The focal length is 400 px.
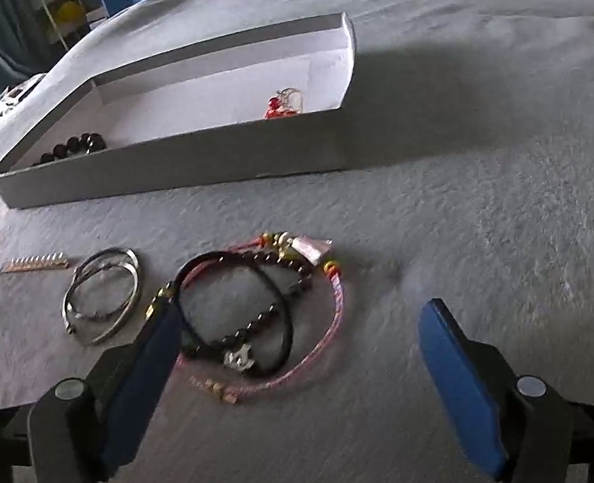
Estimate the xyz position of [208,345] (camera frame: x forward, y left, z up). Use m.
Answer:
(0.151, 0.034, -0.041)

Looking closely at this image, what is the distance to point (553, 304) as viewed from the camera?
12.7cm

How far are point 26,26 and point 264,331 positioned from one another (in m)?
2.29

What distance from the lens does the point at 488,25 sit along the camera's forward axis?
34.0 centimetres

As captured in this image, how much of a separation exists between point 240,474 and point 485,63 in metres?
0.32

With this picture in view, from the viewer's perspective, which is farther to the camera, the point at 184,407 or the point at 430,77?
the point at 430,77

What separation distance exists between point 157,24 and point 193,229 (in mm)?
677

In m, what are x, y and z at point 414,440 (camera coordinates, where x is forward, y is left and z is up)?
(0.109, -0.036, -0.061)

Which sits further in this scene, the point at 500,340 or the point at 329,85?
the point at 329,85

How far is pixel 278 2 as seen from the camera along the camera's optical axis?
22.65 inches

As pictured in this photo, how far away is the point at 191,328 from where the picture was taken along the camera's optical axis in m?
0.16

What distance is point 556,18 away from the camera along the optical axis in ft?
1.09

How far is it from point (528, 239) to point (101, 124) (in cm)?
37.6

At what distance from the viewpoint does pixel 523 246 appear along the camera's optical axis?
0.15m

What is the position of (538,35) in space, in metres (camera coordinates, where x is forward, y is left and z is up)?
(0.304, -0.238, 0.196)

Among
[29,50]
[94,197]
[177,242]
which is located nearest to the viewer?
[177,242]

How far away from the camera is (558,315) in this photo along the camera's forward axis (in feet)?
0.41

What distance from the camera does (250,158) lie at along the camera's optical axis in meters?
0.21

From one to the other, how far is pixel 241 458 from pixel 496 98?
0.25 m

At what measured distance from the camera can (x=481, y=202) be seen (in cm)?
17.3

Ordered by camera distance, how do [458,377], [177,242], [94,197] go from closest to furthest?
1. [458,377]
2. [177,242]
3. [94,197]

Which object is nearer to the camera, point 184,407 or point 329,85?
point 184,407

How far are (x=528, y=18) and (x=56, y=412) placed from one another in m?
0.50
